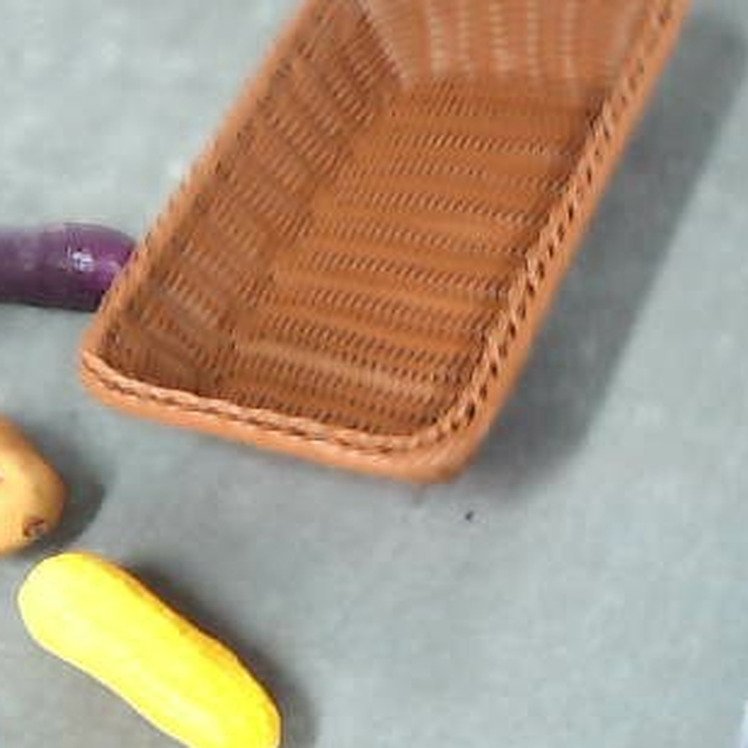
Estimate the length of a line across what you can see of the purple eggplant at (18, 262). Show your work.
Physical size ≈ 3.7 cm
Opposite edges: (15, 301), (22, 229)
Size in the image = √((22 - 15)² + (301 - 229)²) = 72 px
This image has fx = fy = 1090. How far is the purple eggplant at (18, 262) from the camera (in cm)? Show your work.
Depth = focal length · physical size / size in the image = 1090 · 3.7 / 72 = 56.0 cm
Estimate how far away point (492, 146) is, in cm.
53.6
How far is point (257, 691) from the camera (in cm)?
40.9
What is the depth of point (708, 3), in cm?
55.6
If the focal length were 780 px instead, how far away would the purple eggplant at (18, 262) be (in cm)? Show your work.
Depth = focal length · physical size / size in the image = 780 · 3.7 / 72 = 40.1 cm
